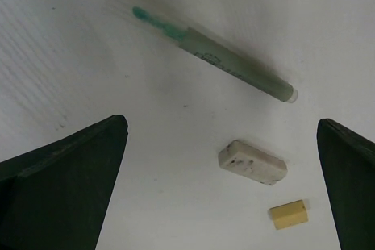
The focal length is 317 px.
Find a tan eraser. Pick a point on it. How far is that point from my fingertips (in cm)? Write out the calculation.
Where the fingertips would meet: pixel (219, 122), depth: about 14.9 cm
Tan eraser: pixel (287, 214), depth: about 28.7 cm
Forward = object depth - fingertip depth = 28.7 - 14.9 = 13.8 cm
Right of the fingertips: about 5.7 cm
Down from the fingertips: about 10.0 cm
Straight-line distance = sqrt(forward^2 + right^2 + down^2) = sqrt(13.8^2 + 5.7^2 + 10.0^2) = 18.0 cm
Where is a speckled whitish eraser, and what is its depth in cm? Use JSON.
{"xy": [251, 162], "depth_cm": 22.2}
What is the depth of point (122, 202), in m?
0.24
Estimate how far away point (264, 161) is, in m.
0.23
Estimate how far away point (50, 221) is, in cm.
8.9
